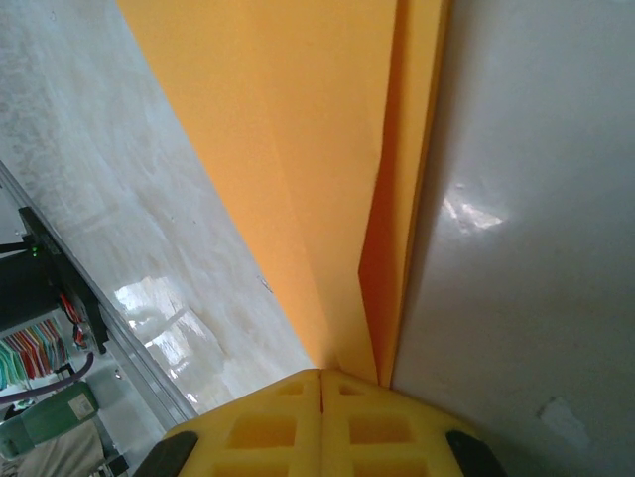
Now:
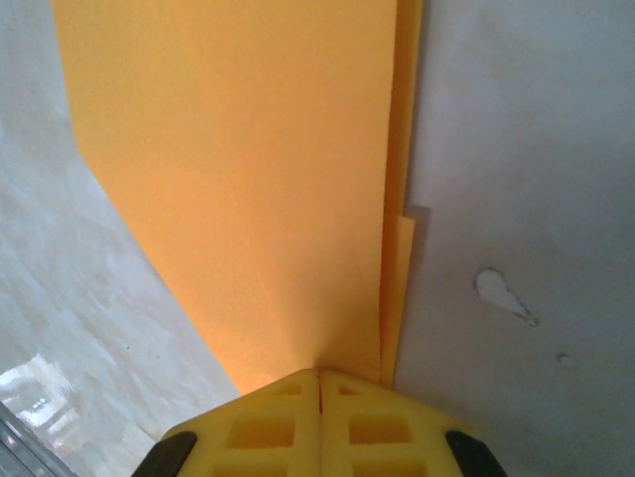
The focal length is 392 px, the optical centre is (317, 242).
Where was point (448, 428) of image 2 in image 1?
on the gripper
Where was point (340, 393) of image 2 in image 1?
on the gripper
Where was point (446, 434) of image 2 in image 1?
on the gripper
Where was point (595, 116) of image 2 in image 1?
out of view
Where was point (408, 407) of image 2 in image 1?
on the gripper
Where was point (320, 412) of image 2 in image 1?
on the gripper
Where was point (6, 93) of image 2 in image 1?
out of view
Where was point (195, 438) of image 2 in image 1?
on the gripper
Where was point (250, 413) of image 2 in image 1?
on the gripper
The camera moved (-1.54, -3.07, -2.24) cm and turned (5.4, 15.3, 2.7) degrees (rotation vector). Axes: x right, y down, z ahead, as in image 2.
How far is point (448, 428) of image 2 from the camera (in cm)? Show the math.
In image 1: it moves with the camera, so can't triangulate
Depth ~ 6.4 cm
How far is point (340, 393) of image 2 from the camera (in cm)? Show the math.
In image 1: it moves with the camera, so can't triangulate
Depth ~ 7.9 cm
